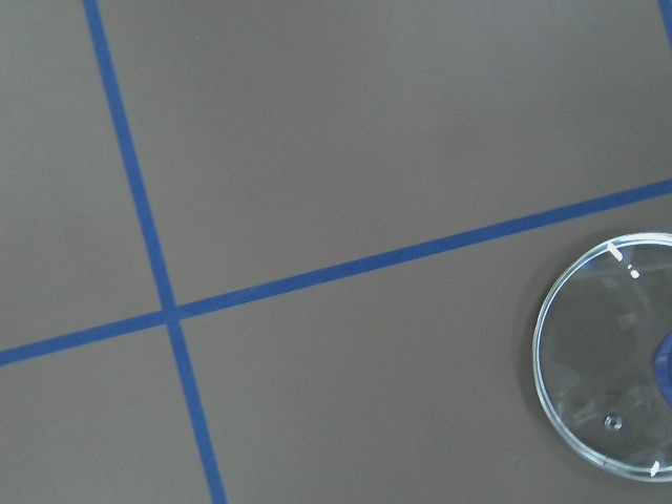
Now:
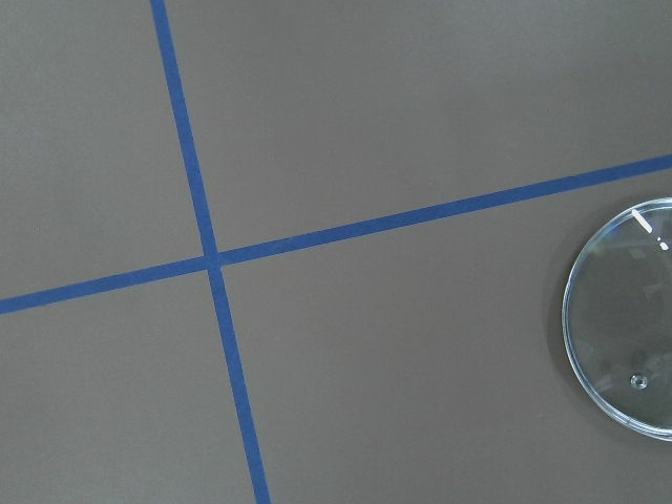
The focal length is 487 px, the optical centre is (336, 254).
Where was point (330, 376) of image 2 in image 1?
[297, 429]
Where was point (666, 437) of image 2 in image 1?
[645, 476]
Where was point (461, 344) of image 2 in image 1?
[431, 391]
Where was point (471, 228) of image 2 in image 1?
[437, 270]
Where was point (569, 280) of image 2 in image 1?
[539, 320]
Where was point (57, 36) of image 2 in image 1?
[2, 88]
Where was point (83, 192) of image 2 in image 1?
[34, 249]
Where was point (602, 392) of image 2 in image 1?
[576, 433]
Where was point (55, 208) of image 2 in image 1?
[6, 267]
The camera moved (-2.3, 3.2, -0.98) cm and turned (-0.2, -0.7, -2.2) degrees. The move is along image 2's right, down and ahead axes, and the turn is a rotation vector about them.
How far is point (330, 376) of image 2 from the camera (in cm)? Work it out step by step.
Same point in image 1: (297, 429)
Lens distortion: small
Without the rotation = (297, 429) rotated by (0.2, 0.7, 2.2) degrees = (296, 425)
Shift in y = 425 − 376 = 49 px
Pixels from centre = 425 − 254 = 171 px
Depth = (focal length × move down − pixels from centre × move ahead) ÷ shift = (487 × 3.2 − 171 × (-0.98)) ÷ 49 = (1558.4 − (-167.58)) ÷ 49 = 1725.98 ÷ 49 = 35.2 cm
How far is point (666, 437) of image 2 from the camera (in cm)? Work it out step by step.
Same point in image 1: (645, 476)
Lens distortion: small
Without the rotation = (645, 476) rotated by (0.2, 0.7, 2.2) degrees = (644, 488)
Shift in y = 488 − 437 = 51 px
Pixels from centre = 488 − 254 = 234 px
Depth = (focal length × move down − pixels from centre × move ahead) ÷ shift = (487 × 3.2 − 234 × (-0.98)) ÷ 51 = (1558.4 − (-229.32)) ÷ 51 = 1787.72 ÷ 51 = 35.1 cm
